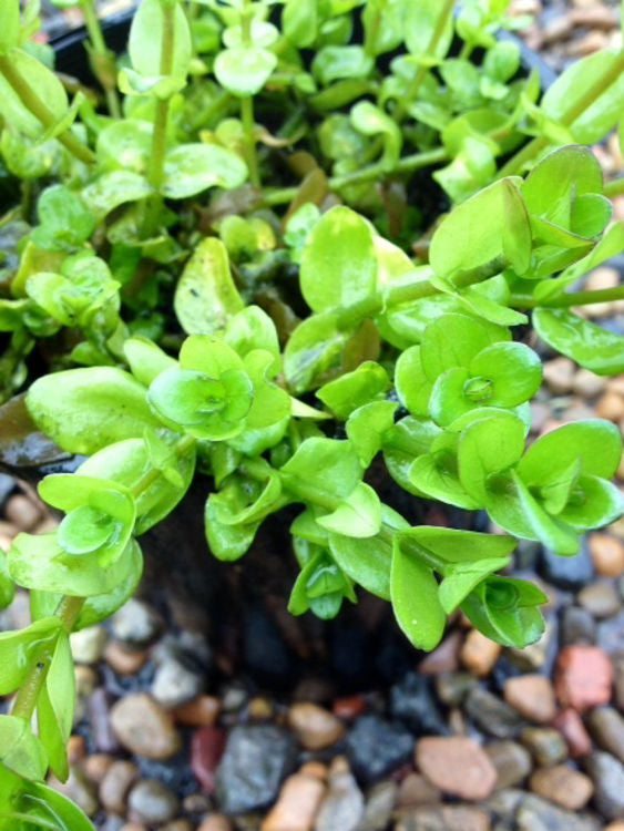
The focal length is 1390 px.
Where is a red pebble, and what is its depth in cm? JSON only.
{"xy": [583, 677], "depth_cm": 37.0}
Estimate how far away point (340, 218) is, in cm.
26.0
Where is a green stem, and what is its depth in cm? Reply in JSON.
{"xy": [365, 174], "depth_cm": 30.3}
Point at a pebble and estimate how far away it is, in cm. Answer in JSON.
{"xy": [253, 767], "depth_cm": 35.6}
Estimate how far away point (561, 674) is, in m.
0.372
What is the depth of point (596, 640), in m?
0.381
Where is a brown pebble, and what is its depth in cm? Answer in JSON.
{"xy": [531, 697], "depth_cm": 36.7}
